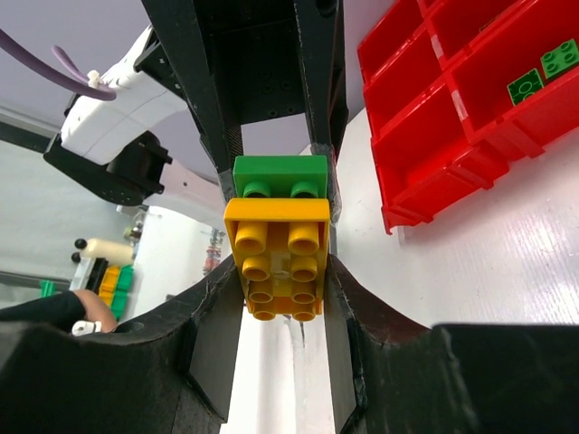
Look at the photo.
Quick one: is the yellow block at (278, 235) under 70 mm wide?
Yes
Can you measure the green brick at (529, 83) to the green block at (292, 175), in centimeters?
Approximately 39.1 cm.
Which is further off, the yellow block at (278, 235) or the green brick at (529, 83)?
The green brick sits farther back.
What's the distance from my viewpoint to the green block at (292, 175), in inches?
The depth is 4.6 in.
